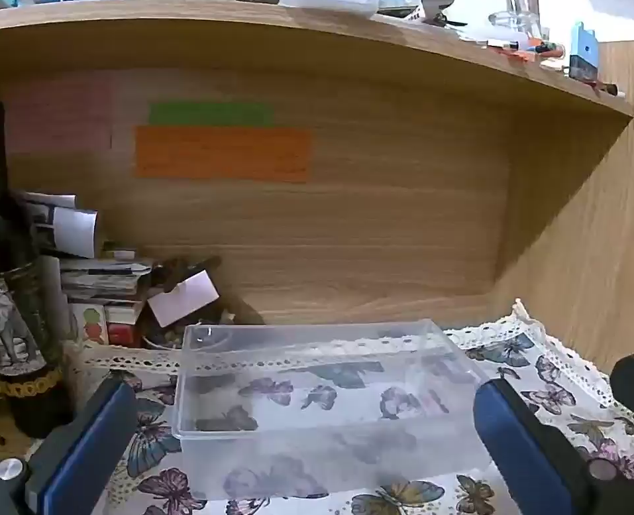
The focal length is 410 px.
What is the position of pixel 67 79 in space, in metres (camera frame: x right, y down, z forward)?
(-0.282, -0.205, 0.368)

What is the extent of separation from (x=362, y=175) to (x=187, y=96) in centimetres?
23.5

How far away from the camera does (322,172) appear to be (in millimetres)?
493

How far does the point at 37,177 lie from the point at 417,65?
428 millimetres

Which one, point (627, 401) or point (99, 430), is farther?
point (627, 401)

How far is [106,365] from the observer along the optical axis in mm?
361

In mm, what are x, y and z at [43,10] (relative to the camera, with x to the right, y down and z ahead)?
(-173, -159, 180)

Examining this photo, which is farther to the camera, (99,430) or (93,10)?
(93,10)

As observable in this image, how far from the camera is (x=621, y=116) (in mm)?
353

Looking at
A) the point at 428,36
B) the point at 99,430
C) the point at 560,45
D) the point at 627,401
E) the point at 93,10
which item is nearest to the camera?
the point at 99,430

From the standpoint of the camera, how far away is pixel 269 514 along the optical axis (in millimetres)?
251

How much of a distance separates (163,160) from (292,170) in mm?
153

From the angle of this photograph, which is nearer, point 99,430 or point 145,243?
point 99,430

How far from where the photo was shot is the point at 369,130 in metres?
0.49

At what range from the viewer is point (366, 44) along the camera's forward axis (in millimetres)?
267

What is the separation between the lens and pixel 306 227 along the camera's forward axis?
1.665ft

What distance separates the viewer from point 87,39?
0.24 meters

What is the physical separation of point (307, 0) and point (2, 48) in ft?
0.79

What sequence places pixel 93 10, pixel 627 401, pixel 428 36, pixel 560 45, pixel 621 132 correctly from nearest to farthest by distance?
pixel 627 401 < pixel 93 10 < pixel 428 36 < pixel 560 45 < pixel 621 132

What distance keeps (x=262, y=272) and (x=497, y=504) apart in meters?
0.38

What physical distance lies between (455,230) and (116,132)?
0.47 meters

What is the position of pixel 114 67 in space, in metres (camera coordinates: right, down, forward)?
(-0.222, -0.211, 0.375)

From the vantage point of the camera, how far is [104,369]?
0.36m
